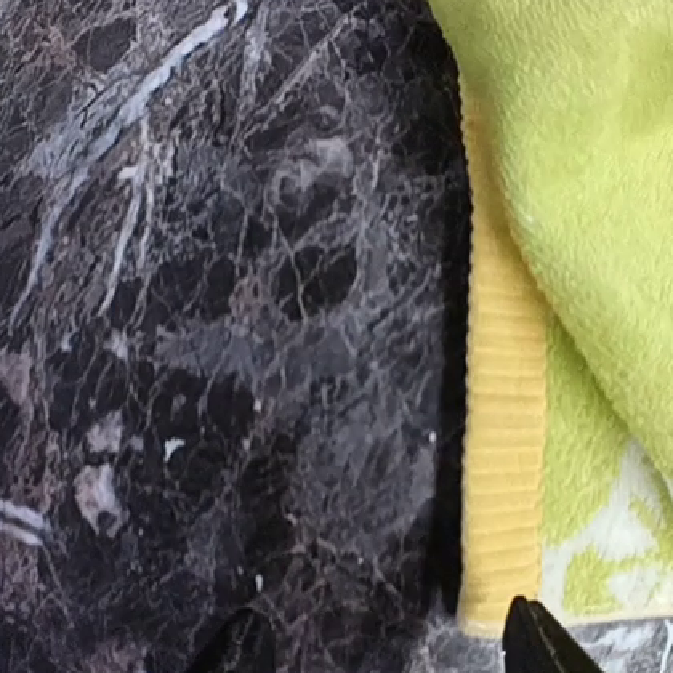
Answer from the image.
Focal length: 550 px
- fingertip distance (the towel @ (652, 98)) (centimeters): 13
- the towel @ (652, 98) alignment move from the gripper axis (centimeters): 6 to the right and 9 up
